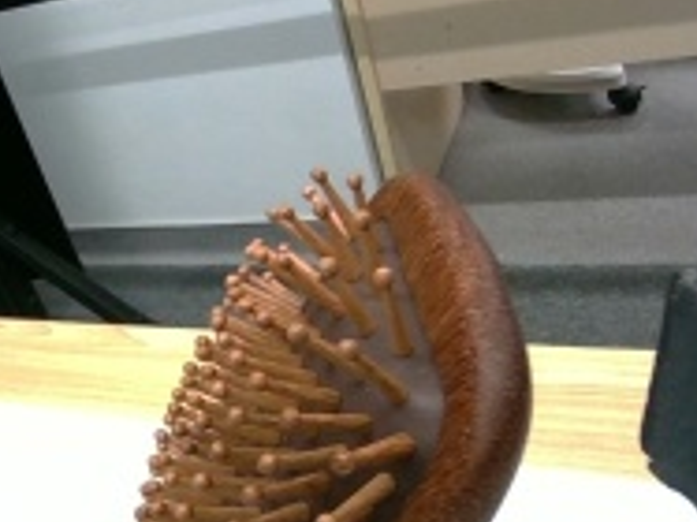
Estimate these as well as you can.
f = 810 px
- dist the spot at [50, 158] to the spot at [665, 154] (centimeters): 125
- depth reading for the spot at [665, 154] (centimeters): 166
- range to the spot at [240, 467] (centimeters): 12
